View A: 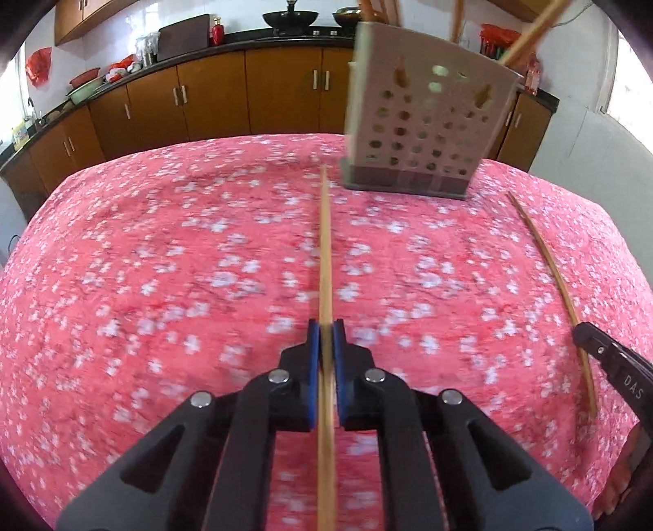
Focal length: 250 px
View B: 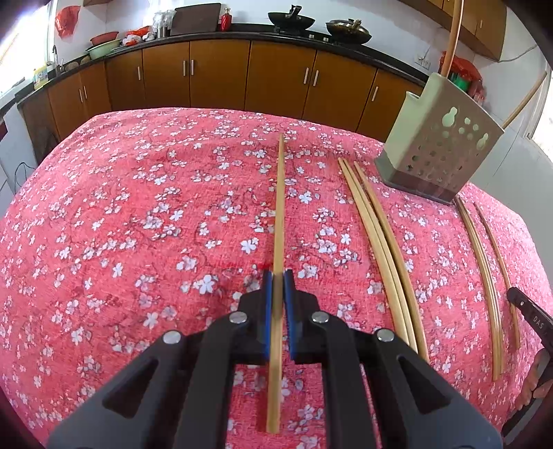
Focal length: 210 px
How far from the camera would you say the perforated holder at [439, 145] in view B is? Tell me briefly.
Roughly 16.5 cm.
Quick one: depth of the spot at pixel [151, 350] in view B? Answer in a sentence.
It's roughly 5.1 cm from the lens.
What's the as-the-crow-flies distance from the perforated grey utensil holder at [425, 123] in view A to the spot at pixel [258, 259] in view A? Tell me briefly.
16.1 cm
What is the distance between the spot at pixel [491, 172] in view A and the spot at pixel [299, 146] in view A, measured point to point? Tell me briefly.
26.0 cm or so.
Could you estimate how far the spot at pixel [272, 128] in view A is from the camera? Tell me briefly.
Close to 120.1 cm.
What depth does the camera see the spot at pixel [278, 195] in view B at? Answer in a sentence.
That's 16.6 cm.
